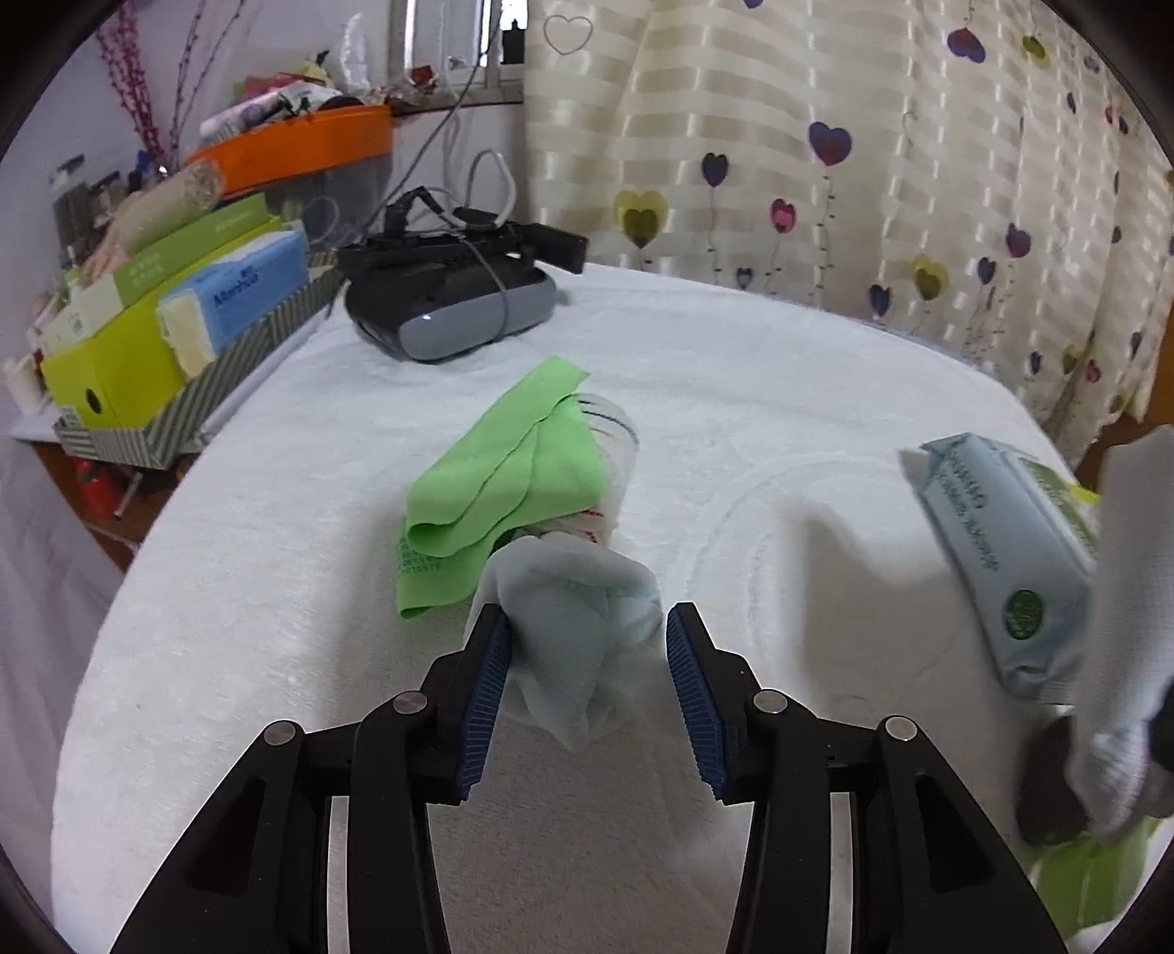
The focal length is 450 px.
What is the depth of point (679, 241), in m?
0.479
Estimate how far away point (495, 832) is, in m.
0.105
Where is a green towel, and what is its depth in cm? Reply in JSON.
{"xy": [527, 465], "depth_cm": 14.6}
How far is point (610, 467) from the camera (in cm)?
15.3
